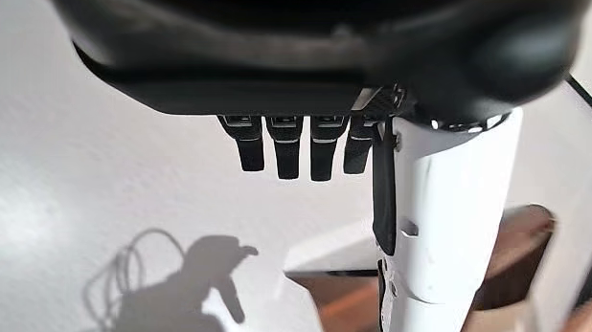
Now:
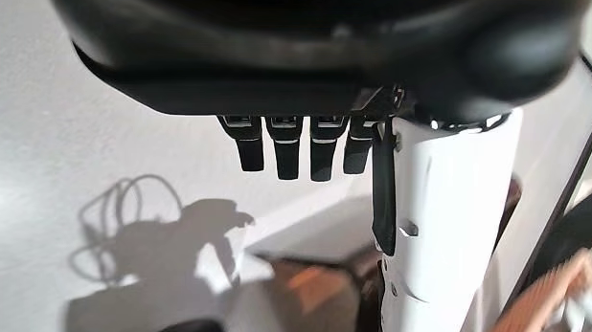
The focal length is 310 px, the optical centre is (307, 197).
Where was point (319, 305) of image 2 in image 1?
out of view
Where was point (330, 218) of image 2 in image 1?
[364, 251]
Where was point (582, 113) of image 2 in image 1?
out of view
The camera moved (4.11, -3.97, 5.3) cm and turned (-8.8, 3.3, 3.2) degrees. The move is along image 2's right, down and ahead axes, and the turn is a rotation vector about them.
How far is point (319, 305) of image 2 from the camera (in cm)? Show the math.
Same point in image 1: out of view, so can't triangulate
Depth ≈ 60.5 cm
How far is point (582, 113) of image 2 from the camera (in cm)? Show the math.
Same point in image 1: out of view, so can't triangulate
Depth ≈ 121.4 cm
